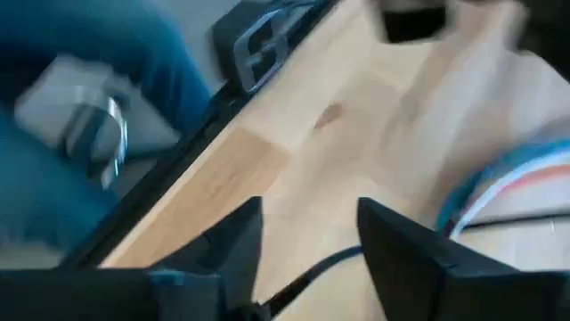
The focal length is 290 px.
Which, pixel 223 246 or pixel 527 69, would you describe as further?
pixel 527 69

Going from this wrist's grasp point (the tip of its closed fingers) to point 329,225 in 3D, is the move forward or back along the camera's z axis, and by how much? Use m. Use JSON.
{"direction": "forward", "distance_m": 0.061}

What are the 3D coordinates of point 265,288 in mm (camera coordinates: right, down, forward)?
(-10, 68, 154)

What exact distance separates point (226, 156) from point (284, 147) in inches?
1.55

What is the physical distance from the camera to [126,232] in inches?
6.65

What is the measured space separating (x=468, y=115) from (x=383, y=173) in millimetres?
84

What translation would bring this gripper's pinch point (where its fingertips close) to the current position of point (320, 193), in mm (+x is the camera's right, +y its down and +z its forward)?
(11, 2, 70)

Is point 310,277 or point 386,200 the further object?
point 386,200

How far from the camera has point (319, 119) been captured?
0.678 feet

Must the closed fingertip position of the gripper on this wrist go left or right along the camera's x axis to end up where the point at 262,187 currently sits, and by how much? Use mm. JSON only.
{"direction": "left", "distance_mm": 25}

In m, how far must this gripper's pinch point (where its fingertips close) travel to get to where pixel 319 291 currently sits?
0.067

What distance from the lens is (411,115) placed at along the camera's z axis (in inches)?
8.17

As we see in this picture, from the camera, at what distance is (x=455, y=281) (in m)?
0.055

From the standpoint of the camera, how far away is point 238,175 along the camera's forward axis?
18.6 centimetres

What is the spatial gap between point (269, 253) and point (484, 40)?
251mm

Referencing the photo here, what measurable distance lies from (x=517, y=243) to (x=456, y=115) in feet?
0.302

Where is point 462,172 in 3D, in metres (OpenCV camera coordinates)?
(0.115, 0.008, 0.185)

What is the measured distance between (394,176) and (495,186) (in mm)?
63

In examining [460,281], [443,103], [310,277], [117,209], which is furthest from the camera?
[443,103]

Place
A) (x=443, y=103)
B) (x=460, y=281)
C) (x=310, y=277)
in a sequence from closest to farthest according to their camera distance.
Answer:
(x=460, y=281), (x=310, y=277), (x=443, y=103)

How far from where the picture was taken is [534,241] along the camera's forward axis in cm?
16.3

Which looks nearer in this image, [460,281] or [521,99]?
[460,281]

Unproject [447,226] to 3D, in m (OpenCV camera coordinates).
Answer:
(0.095, 0.039, 0.168)

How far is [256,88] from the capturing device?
0.684ft

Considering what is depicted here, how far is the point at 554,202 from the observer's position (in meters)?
0.174

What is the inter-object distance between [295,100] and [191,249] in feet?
0.546

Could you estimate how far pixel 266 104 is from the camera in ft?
0.702
